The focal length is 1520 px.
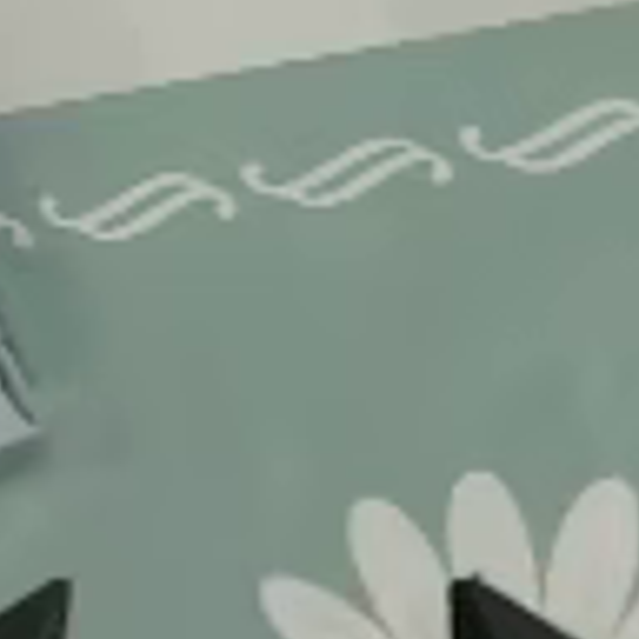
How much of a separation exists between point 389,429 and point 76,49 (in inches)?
3.20

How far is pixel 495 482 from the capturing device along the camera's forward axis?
10.17 inches

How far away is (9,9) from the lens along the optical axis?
246 millimetres

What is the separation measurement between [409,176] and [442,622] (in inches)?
3.12

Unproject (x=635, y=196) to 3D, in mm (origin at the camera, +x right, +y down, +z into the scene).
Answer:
(49, -19, 241)

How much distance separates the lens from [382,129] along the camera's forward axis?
9.55 inches

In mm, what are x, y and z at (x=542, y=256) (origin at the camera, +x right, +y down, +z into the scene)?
(36, -10, 246)

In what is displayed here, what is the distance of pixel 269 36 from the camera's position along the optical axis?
0.241 meters

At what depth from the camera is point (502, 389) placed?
0.253 m

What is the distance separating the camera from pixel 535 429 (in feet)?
0.835

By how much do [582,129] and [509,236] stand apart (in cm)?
2.0

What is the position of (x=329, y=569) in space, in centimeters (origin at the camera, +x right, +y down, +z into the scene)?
(0.2, 4.4, 26.7)

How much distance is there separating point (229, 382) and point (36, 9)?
0.228ft

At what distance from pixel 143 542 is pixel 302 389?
4.2 cm

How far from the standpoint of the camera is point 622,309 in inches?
9.72

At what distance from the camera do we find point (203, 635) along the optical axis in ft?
0.899

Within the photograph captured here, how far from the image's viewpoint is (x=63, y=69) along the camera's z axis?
0.247 meters

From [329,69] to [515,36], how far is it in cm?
2.9
